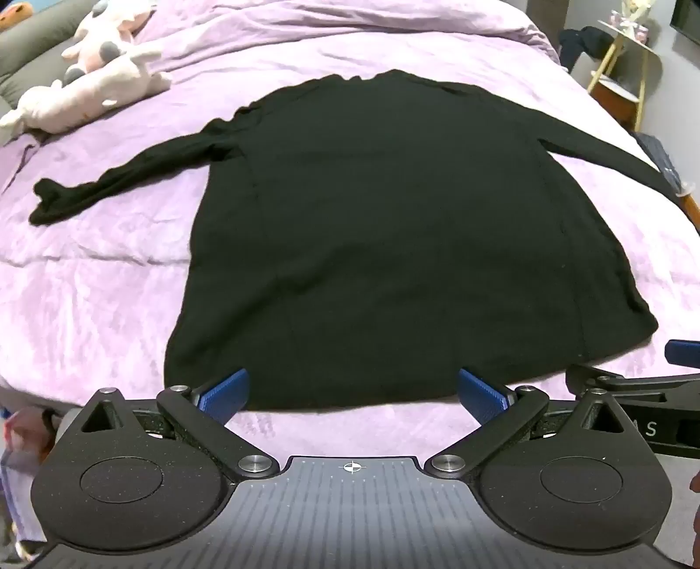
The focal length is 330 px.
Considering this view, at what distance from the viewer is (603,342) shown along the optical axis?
227 mm

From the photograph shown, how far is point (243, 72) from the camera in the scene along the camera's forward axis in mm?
578

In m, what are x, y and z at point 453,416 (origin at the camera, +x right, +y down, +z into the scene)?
(0.076, 0.095, 0.223)

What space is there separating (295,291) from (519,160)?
0.31 meters

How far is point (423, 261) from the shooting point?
0.894 feet

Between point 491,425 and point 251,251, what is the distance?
0.823 ft

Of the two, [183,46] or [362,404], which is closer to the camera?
[362,404]

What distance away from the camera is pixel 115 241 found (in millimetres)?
303

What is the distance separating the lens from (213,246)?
286 mm

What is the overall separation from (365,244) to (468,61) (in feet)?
1.99

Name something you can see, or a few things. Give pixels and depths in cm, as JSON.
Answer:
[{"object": "purple bedspread", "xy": [96, 307], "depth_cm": 26.9}]

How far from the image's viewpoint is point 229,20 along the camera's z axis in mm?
671

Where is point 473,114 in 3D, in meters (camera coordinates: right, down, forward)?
(0.178, -0.255, 0.407)

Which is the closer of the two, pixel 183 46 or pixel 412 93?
pixel 412 93

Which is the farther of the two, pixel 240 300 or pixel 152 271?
pixel 152 271

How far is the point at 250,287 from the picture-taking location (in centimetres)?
26.1

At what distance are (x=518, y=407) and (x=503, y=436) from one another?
0.053 feet

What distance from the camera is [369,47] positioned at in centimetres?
62.6
